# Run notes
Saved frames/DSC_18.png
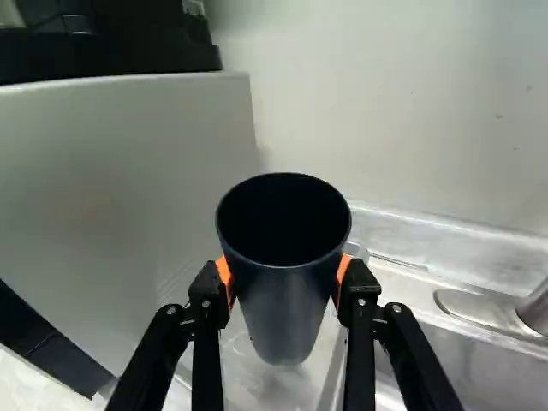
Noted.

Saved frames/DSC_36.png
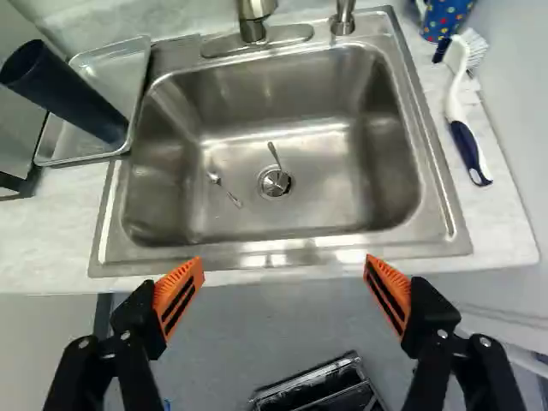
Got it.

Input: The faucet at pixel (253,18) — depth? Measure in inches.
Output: Its depth is about 14.6 inches.
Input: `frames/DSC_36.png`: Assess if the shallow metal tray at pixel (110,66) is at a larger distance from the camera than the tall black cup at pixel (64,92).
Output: yes
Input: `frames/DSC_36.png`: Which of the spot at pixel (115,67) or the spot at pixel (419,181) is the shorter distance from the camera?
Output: The spot at pixel (419,181), by the look of it.
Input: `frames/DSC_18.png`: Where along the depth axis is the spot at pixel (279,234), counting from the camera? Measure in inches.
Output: Depth: 7.0 inches.
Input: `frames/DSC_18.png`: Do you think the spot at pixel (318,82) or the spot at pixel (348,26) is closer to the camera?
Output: Looks like the spot at pixel (348,26).
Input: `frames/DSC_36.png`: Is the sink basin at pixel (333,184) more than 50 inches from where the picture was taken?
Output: no
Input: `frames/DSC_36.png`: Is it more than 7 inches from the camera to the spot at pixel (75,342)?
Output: no
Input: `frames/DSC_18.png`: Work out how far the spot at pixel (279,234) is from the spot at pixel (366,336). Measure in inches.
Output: Estimated: 3.8 inches.
